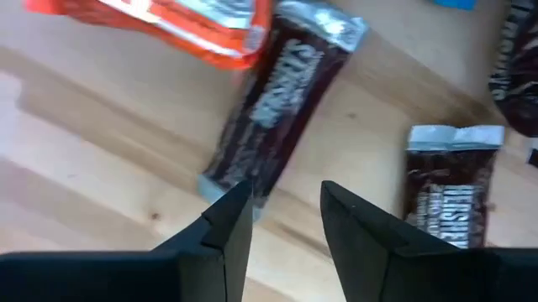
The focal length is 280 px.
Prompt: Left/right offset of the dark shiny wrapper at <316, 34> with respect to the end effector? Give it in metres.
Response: right: 0.006 metres

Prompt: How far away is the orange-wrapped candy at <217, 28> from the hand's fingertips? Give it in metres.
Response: roughly 0.066 metres

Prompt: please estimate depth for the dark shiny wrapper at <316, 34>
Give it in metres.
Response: roughly 0.090 metres

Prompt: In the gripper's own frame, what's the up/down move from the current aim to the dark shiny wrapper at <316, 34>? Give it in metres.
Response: up: 0.060 metres

